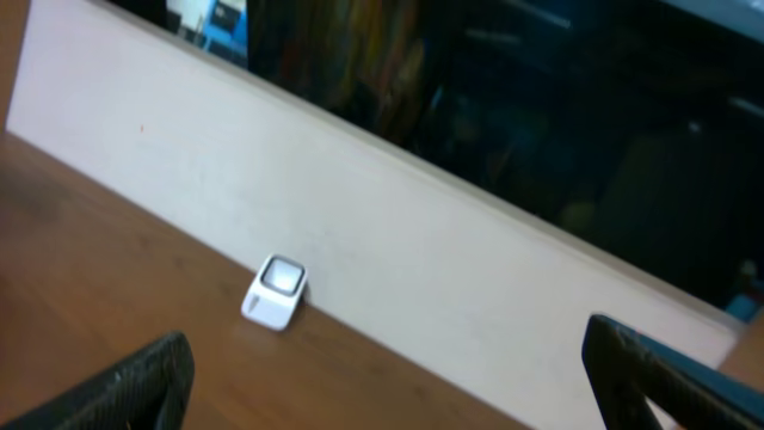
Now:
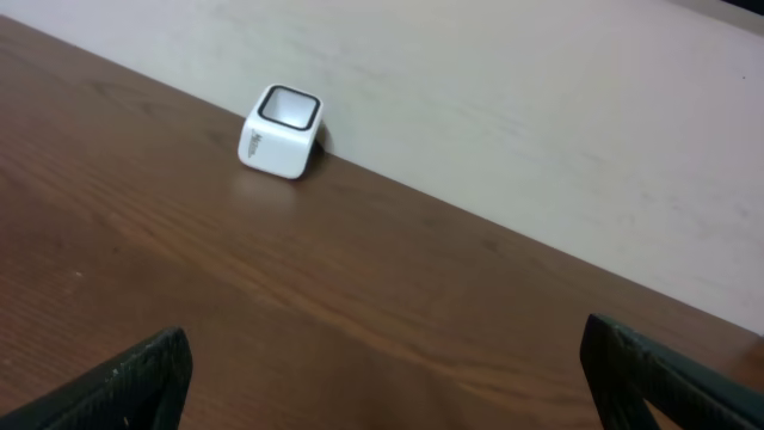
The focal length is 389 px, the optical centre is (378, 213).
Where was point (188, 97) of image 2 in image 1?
[207, 248]
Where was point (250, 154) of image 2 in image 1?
[250, 310]
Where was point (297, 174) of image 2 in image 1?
[283, 327]
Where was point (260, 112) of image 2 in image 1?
[262, 279]
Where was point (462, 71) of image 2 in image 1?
[408, 259]
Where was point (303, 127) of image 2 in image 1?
[291, 292]
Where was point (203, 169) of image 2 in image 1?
[216, 320]
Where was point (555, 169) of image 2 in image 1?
[471, 334]
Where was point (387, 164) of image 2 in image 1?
[350, 315]
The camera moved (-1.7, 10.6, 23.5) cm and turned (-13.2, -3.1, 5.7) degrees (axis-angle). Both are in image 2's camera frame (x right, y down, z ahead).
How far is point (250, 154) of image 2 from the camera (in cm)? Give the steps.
Match in image 1: (250, 310)
Lens distortion: small
With the camera's turn undone = (250, 310) rotated by (13.2, 3.1, -5.7) degrees = (282, 228)
Parallax in y = 228 - 154 = 74 px
Pixels from centre = 228 - 213 = 15 px
Depth = (focal length · move down - pixels from centre · move ahead) / parallax = (389 · 10.6 - 15 · 23.5) / 74 = (4123.4 - 352.5) / 74 = 3770.9 / 74 = 51.0 cm
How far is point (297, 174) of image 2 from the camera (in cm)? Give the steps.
Match in image 1: (283, 327)
Lens distortion: small
With the camera's turn undone = (283, 327) rotated by (13.2, 3.1, -5.7) degrees = (315, 241)
Parallax in y = 241 - 174 = 67 px
Pixels from centre = 241 - 213 = 28 px
Depth = (focal length · move down - pixels from centre · move ahead) / parallax = (389 · 10.6 - 28 · 23.5) / 67 = (4123.4 - 658) / 67 = 3465.4 / 67 = 51.7 cm
